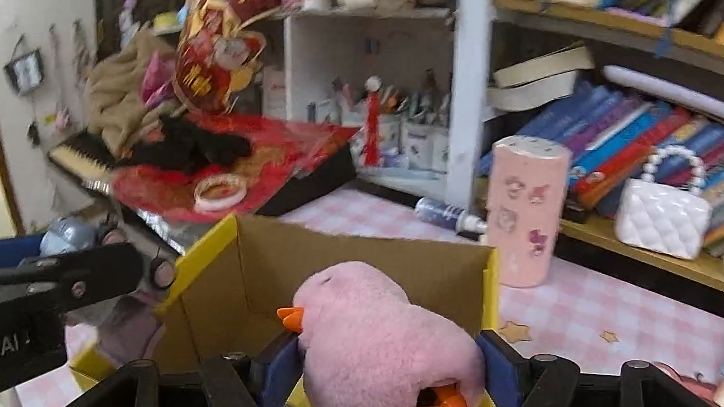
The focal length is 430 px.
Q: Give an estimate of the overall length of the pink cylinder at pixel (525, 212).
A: 7.1 inches.
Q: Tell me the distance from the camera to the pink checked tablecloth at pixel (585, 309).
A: 18.4 inches.
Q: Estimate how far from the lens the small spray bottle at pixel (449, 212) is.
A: 24.3 inches.
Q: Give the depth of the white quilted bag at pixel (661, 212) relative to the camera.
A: 18.9 inches.
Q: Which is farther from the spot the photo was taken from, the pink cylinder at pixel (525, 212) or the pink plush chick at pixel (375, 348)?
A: The pink cylinder.
